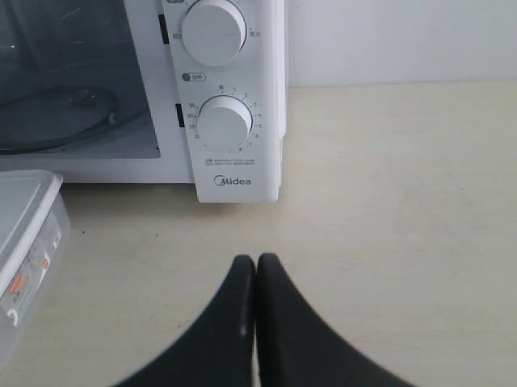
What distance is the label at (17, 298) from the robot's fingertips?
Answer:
0.295 m
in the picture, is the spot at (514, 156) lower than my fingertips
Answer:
no
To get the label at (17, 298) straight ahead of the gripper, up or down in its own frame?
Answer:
down
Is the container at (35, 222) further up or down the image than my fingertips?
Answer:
up
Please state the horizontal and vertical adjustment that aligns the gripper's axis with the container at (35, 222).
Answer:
0.178 m left / 0.077 m down
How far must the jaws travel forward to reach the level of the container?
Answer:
0.193 m
